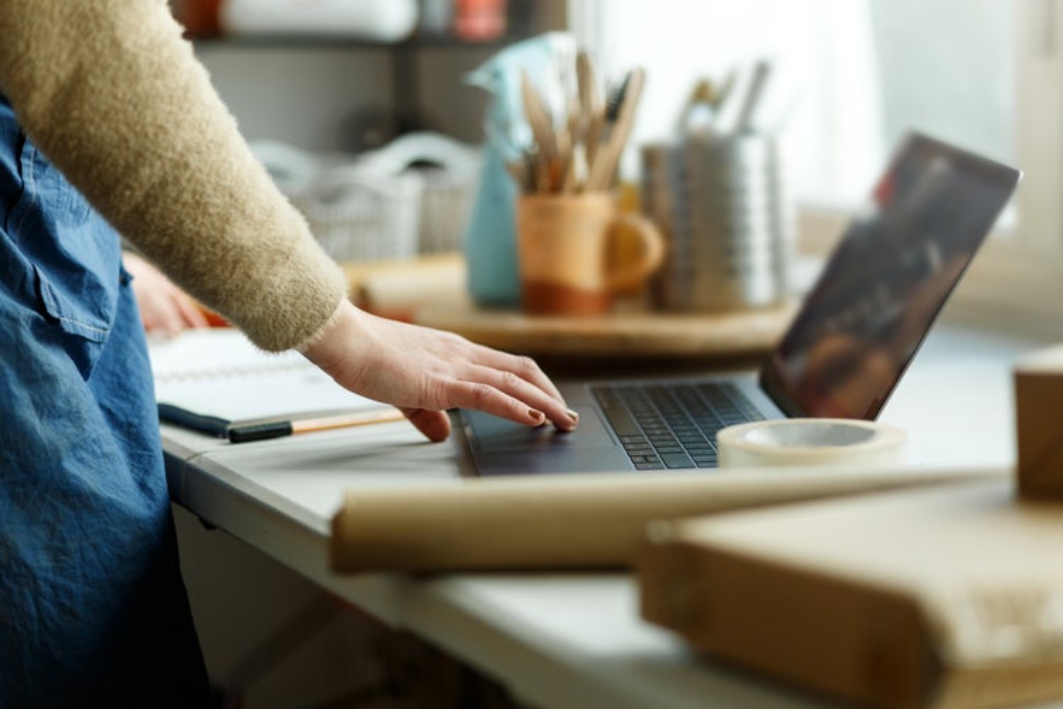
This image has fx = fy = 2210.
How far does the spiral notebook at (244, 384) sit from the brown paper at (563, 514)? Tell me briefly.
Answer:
Close to 0.55 meters.
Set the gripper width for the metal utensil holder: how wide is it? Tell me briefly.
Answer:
I'd estimate 0.11 meters.
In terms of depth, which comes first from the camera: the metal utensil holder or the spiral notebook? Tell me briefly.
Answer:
The spiral notebook, I think.
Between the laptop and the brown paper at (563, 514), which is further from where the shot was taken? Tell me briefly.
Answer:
Probably the laptop.
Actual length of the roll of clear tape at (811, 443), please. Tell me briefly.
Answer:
That's around 0.10 meters.
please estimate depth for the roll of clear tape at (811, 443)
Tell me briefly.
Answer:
1.15 meters or so.
